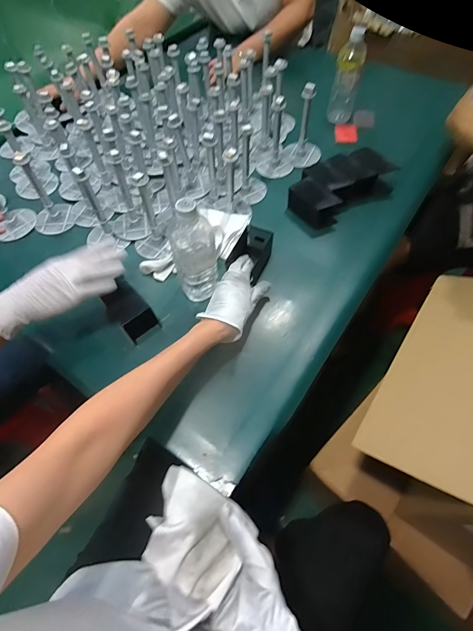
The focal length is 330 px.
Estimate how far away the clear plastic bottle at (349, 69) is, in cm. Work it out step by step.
Opposite edges: (359, 25), (335, 125)
True size ≈ 25.4 cm
Apparent size = √((359 - 335)² + (125 - 25)²) = 103 px
Depth = focal length × true size / apparent size = 330 × 25.4 / 103 = 81.4 cm
